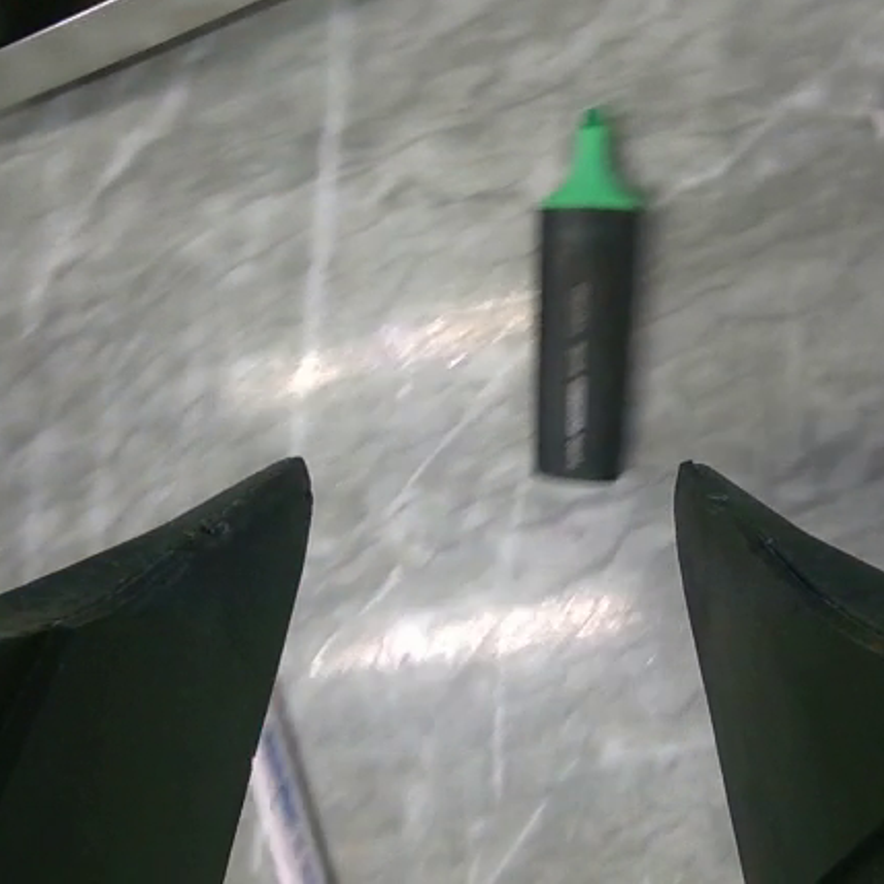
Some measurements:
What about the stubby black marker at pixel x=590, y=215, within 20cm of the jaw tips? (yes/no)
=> yes
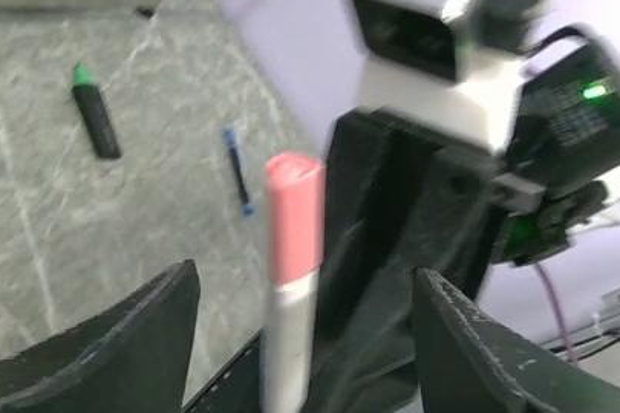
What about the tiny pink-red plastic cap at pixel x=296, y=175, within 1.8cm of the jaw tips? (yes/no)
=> no
